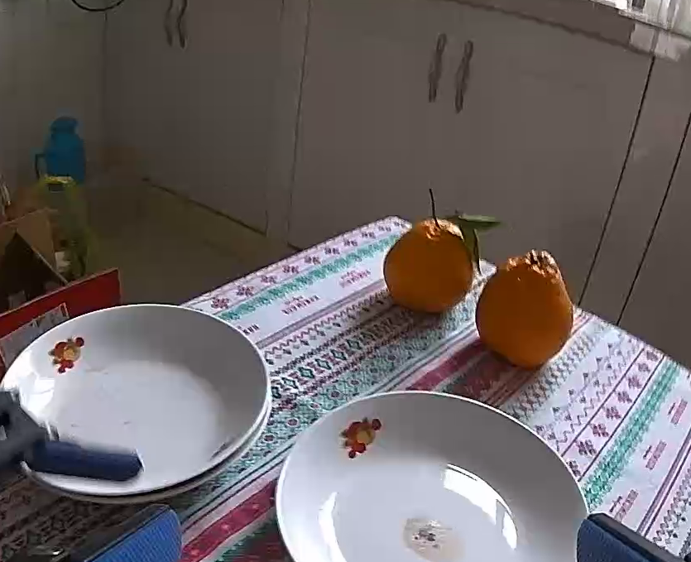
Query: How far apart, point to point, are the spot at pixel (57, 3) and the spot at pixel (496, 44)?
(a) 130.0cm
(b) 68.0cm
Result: (a)
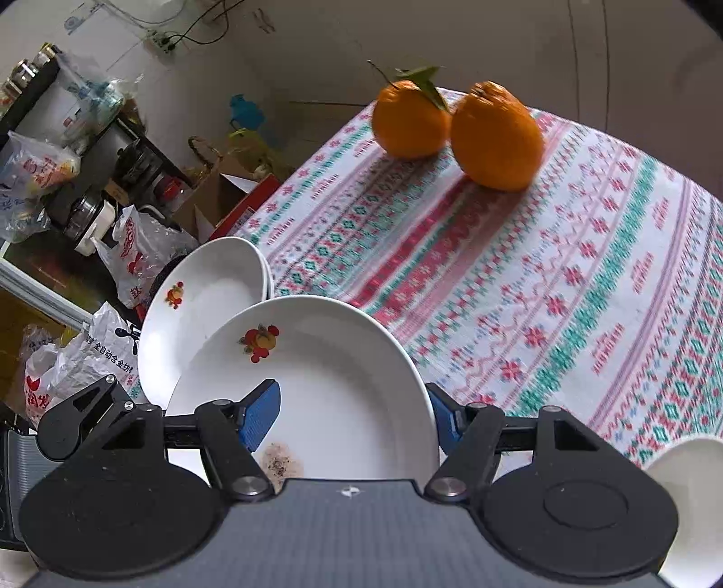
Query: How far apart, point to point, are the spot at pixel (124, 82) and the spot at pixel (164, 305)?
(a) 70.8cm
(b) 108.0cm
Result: (b)
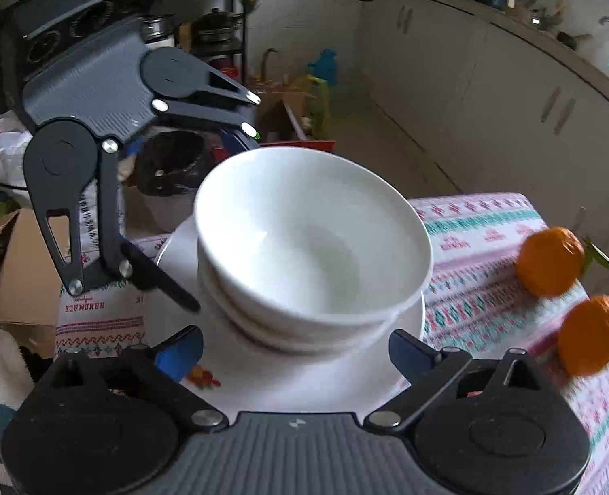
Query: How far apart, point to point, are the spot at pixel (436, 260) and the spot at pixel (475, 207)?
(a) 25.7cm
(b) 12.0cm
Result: (b)
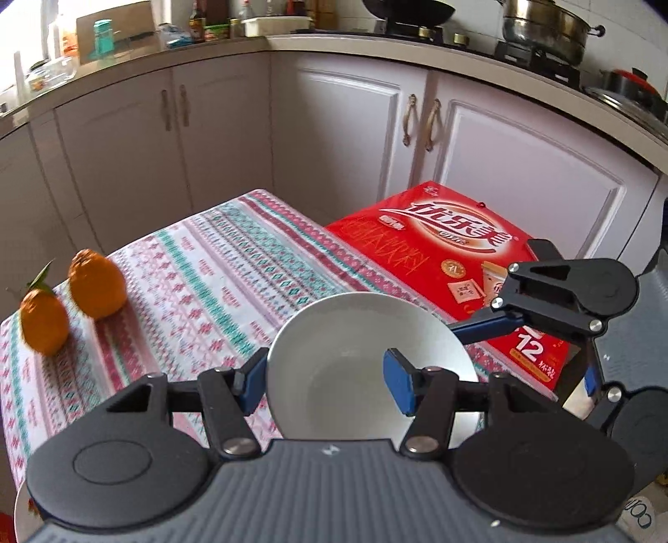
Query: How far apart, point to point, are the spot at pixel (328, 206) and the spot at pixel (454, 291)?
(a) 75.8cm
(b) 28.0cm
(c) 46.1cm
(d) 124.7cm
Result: (a)
